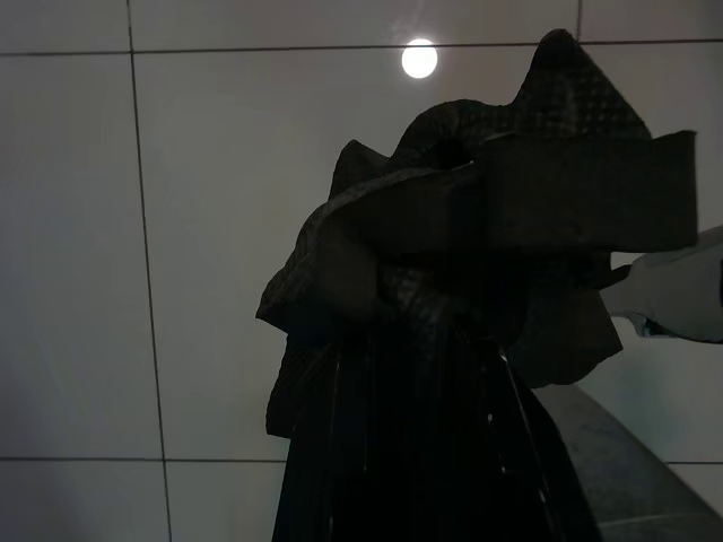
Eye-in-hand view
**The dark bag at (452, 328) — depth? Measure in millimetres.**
99 mm

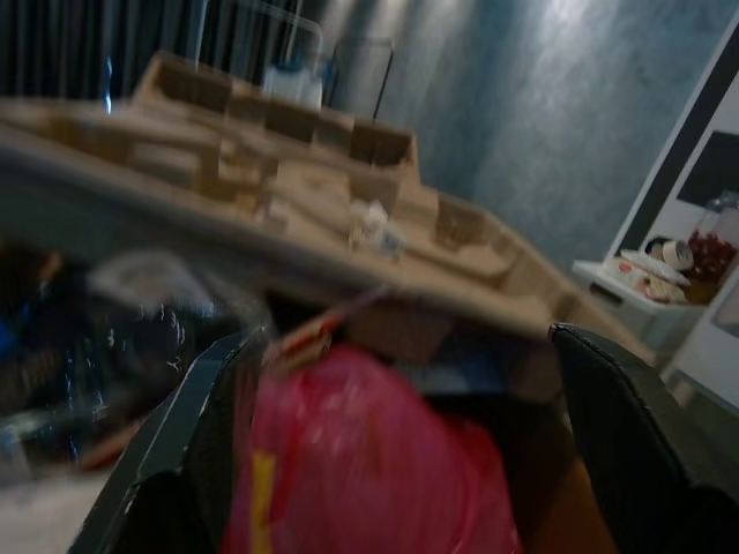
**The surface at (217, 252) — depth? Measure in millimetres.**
222 mm

